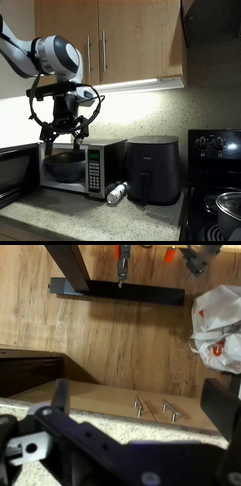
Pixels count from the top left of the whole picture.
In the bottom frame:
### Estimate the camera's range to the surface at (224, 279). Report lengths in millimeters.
Around 1353 millimeters.

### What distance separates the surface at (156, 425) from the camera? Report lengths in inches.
Roughly 18.6 inches from the viewpoint.

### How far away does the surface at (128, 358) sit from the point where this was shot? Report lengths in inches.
About 52.6 inches.

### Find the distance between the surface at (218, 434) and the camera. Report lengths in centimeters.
47.1 centimeters.

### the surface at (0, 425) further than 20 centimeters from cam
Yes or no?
no

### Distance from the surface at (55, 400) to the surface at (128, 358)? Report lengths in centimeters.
roughly 121.4 centimeters

